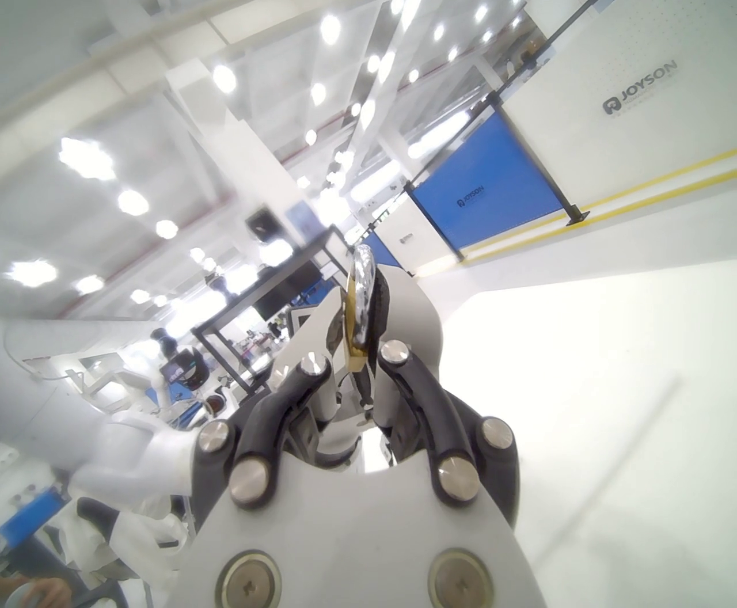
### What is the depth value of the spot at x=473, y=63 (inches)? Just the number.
190.9

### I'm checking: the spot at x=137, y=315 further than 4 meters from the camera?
Yes

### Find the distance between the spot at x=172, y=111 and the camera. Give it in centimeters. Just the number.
270.9

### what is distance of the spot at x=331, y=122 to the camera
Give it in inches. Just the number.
177.2

